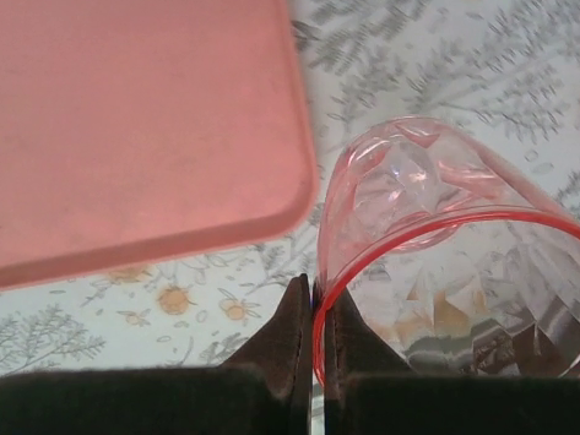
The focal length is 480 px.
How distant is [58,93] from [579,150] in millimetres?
272

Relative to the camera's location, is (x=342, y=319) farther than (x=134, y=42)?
No

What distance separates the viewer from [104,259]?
281mm

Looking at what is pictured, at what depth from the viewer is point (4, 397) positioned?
0.116 ft

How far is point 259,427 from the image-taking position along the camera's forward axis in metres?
0.04

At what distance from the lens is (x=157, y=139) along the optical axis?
25.1 centimetres

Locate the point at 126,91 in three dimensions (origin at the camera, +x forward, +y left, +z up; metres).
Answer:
(0.240, 0.078, 0.061)

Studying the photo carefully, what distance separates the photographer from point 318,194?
262 mm

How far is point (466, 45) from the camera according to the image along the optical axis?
0.761 feet

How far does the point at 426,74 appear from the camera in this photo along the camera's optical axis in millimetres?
238

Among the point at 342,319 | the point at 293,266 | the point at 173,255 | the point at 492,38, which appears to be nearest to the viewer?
the point at 342,319

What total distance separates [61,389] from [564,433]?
35 mm

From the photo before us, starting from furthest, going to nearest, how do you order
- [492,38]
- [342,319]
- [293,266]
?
[293,266], [492,38], [342,319]

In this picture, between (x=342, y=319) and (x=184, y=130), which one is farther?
(x=184, y=130)

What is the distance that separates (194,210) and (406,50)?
0.14m

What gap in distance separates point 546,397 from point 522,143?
253mm

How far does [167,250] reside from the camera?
277mm

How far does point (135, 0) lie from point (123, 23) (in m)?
0.01

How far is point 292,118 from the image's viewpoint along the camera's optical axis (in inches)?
9.67

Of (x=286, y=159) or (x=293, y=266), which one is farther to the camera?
(x=293, y=266)

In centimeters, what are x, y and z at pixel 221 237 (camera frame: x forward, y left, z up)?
(27.4, 3.8, -1.1)

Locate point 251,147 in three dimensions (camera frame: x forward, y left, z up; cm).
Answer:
(25.3, 1.9, 3.6)

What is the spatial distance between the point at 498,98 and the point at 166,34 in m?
0.17
